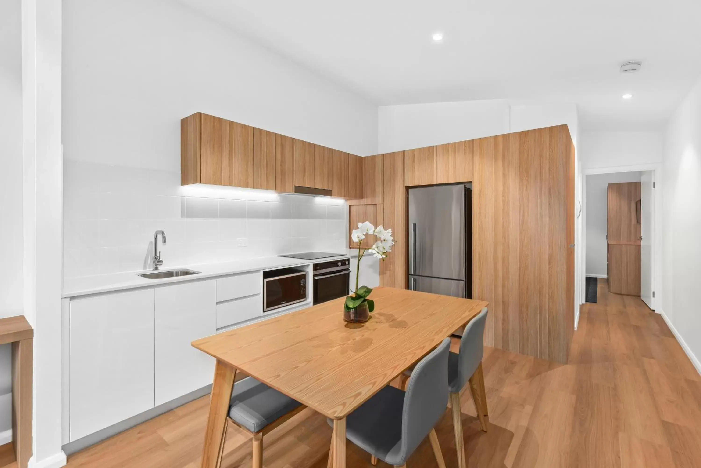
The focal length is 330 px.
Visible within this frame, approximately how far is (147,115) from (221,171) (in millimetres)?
662

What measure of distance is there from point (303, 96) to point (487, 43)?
203cm

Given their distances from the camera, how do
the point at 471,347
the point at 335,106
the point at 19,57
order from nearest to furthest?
the point at 471,347
the point at 19,57
the point at 335,106

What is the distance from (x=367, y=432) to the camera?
129 centimetres

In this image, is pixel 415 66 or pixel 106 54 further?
pixel 415 66

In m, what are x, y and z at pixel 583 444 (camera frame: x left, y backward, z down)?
(-1.35, -1.89, 1.22)

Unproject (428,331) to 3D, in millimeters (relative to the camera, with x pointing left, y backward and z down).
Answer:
(-379, -1587, 473)

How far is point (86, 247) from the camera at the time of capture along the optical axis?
2.24 m

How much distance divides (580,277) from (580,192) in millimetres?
1245

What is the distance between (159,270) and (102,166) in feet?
2.77

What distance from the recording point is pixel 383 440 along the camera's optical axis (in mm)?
1243

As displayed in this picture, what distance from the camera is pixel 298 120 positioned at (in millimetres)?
3795

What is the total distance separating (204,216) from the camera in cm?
292

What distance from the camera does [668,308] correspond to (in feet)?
13.5

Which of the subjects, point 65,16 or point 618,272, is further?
point 618,272

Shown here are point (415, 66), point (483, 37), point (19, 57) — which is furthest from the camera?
point (415, 66)

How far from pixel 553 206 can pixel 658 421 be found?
169cm

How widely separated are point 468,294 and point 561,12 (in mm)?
2533

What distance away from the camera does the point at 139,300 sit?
6.60ft

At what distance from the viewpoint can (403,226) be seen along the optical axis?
3.96 meters

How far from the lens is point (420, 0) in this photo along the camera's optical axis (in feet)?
7.51

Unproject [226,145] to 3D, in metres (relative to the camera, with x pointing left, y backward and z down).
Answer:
(1.04, -2.73, -0.74)
